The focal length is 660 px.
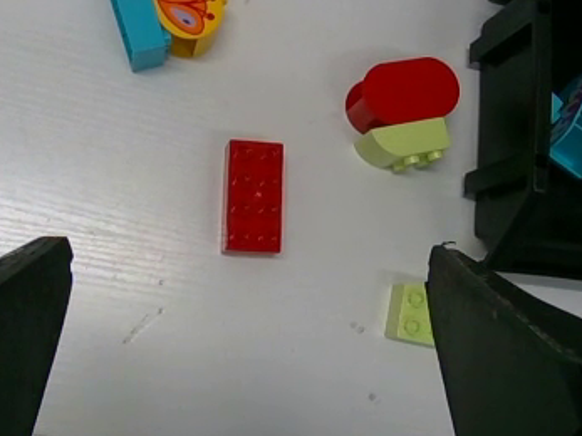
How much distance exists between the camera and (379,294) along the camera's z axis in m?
0.400

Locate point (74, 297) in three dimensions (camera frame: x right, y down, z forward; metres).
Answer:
(-0.118, 0.043, 0.358)

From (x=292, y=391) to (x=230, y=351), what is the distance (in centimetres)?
4.3

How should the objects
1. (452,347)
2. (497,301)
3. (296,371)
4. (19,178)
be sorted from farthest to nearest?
(296,371)
(19,178)
(452,347)
(497,301)

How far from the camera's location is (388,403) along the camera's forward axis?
1.289 feet

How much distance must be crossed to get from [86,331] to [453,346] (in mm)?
272

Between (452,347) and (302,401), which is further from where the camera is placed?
(302,401)

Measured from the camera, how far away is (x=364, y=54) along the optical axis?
42.0 centimetres

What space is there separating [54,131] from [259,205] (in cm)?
12.3

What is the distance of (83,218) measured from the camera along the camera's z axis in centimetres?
36.5

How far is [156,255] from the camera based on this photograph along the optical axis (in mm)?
372

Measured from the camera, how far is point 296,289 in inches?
15.29

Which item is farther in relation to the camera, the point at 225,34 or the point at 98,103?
the point at 225,34

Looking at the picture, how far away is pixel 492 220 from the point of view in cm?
39.2

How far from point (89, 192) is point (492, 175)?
23.1 cm

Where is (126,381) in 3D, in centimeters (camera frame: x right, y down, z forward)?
(-8.9, 8.9, 35.9)

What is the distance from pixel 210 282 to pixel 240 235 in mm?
34

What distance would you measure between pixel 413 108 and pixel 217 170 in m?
0.121

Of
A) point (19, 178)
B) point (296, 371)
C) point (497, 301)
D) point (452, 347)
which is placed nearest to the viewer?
point (497, 301)

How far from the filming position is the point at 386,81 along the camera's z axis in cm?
38.6

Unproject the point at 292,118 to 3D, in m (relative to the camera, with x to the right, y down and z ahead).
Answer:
(0.001, -0.061, 0.402)

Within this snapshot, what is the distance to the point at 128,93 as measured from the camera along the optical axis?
1.245ft
